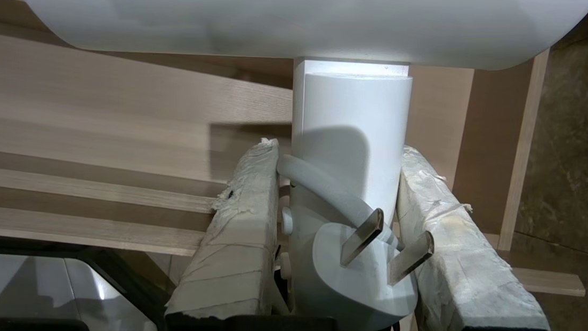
depth of the spot at pixel (554, 249)
Reply in plain English. The spot at pixel (554, 249) appears at a camera distance of 462 mm.
Is the spot at pixel (144, 291) nearer to the point the photo was taken from than the spot at pixel (529, 90)? No
Range to the spot at pixel (141, 78)? Reply in plain English. The depth of the spot at pixel (141, 78) is 452 mm.
How far away from the viewer does the spot at pixel (195, 142) sit? Reply in plain English. The photo places the spot at pixel (195, 142) at a depth of 469 mm.
what depth is the spot at pixel (564, 170) at
Reply in plain English. From where the picture was taken, the spot at pixel (564, 170) is about 463 mm away.
